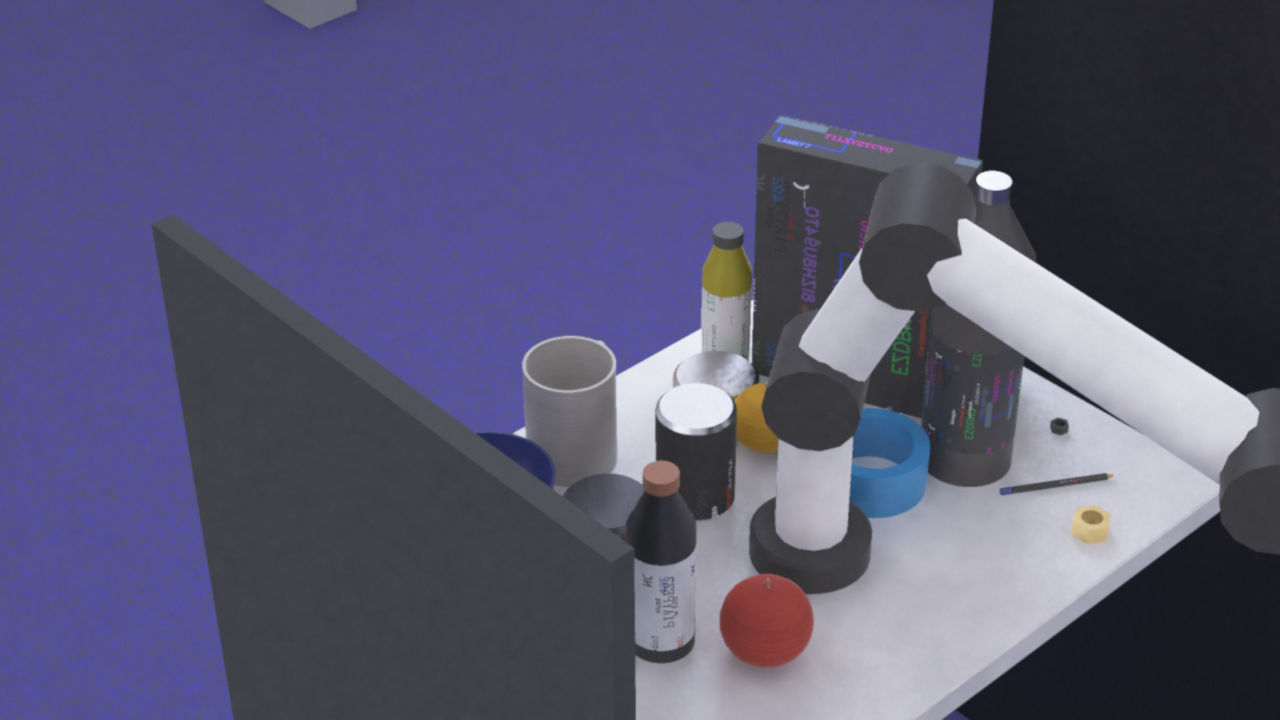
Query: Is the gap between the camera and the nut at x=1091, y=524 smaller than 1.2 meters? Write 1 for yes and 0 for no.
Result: 0
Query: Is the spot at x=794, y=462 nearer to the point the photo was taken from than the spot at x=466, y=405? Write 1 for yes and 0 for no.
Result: 1
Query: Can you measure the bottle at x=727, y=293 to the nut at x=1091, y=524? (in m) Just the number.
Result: 0.41
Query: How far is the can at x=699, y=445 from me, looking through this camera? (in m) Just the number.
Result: 1.98
